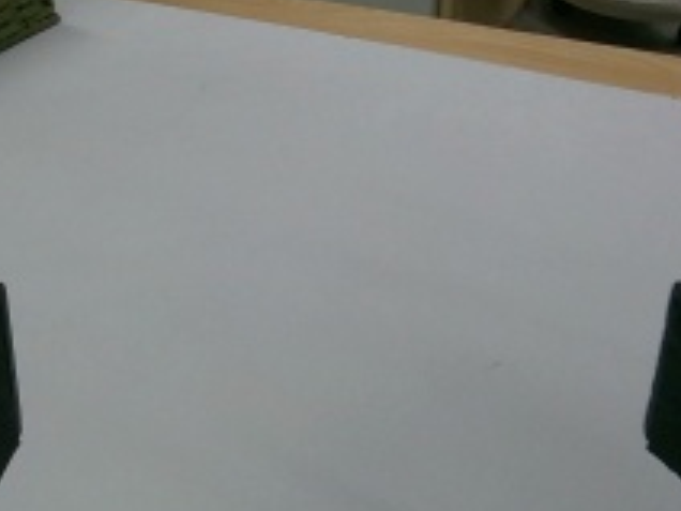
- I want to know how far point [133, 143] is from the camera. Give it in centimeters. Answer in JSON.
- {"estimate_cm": 38.3}
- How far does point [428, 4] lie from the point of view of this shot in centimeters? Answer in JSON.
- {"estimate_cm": 153.8}
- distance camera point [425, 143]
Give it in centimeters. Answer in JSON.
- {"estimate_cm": 36.8}
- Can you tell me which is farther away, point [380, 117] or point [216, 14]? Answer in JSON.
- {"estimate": "point [216, 14]"}
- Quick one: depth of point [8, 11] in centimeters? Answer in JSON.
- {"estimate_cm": 48.0}
